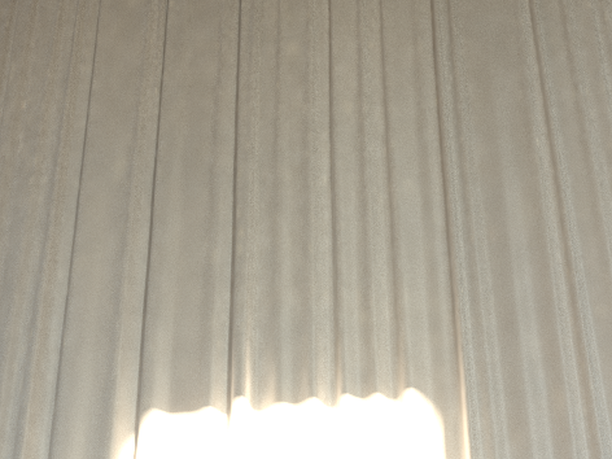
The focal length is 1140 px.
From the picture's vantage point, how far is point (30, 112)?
335 inches

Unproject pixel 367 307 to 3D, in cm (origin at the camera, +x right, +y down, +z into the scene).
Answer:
(38, 48, 702)

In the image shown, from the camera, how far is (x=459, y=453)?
252 inches

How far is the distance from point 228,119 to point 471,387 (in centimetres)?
273

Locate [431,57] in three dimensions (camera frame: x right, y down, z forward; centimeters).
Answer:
(87, -117, 813)

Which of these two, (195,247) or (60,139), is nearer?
(195,247)

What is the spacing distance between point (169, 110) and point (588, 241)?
309 cm

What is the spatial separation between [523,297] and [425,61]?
2.03m

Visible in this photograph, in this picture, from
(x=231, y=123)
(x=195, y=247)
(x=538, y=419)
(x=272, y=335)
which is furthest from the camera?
(x=231, y=123)

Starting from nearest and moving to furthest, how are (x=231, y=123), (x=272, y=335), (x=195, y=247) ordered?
1. (x=272, y=335)
2. (x=195, y=247)
3. (x=231, y=123)

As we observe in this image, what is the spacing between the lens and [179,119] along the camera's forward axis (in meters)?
8.19

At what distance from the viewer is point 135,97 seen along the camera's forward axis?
27.6ft

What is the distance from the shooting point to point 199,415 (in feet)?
22.3

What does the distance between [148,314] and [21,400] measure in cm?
96

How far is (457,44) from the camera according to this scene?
8095mm

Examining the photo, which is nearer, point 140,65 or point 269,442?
point 269,442

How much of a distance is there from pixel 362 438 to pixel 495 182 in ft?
6.40

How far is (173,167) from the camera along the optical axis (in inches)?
312

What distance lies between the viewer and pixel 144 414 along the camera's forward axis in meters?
6.83

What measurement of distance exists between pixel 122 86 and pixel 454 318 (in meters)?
3.16

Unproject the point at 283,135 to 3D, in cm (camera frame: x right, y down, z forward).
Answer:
(-15, -63, 792)

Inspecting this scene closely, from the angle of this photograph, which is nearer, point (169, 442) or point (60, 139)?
point (169, 442)

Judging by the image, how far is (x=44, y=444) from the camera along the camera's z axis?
6.97 metres
